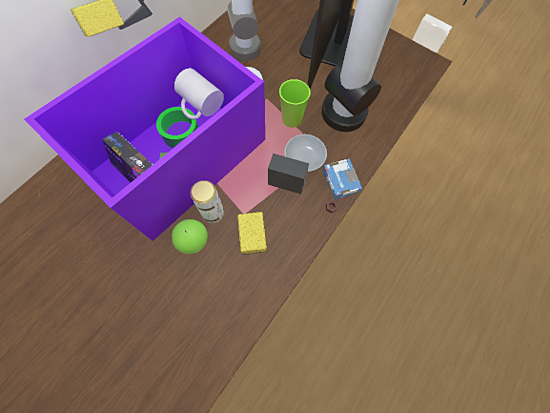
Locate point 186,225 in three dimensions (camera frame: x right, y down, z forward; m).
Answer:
(-0.191, 0.041, 0.717)

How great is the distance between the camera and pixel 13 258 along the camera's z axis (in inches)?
29.77

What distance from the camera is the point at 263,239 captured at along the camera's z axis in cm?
74.4

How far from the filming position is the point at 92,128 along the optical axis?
744mm

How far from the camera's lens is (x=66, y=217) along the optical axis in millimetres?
791

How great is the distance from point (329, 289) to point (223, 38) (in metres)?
1.206

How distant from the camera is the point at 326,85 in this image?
32.03 inches

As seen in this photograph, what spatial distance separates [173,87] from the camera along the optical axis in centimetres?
84.5

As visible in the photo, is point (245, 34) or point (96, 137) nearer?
point (96, 137)

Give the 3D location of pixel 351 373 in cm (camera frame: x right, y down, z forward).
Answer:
(35.1, 76.5, 150.7)

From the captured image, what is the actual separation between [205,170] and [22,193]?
46.3 centimetres

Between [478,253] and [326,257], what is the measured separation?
0.820m

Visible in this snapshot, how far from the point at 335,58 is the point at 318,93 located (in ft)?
0.446

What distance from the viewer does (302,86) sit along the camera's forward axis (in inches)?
32.10

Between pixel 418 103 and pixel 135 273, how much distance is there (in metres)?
0.873

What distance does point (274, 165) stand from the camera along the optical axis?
0.750m

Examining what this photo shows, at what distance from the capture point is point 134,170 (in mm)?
728

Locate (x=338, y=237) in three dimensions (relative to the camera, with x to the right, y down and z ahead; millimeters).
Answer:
(341, 162, 1736)

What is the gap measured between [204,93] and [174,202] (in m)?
0.259
